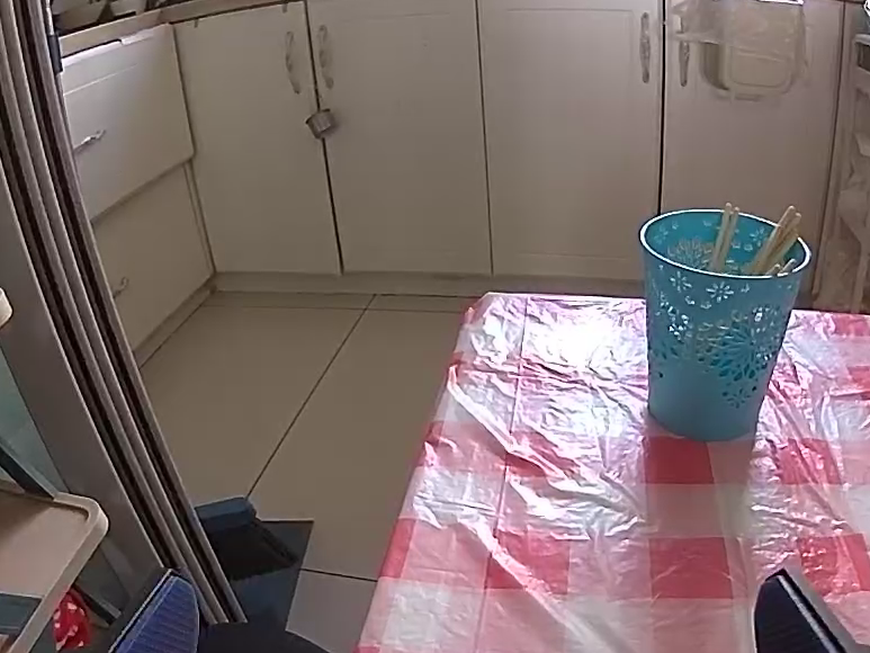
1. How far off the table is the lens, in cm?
36.2 cm
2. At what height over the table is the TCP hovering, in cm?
26.0 cm
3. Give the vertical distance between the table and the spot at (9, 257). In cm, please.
22.9 cm
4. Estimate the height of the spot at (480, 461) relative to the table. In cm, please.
0.0 cm
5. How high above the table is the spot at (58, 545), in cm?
7.3 cm
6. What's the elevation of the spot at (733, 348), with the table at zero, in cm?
9.1 cm
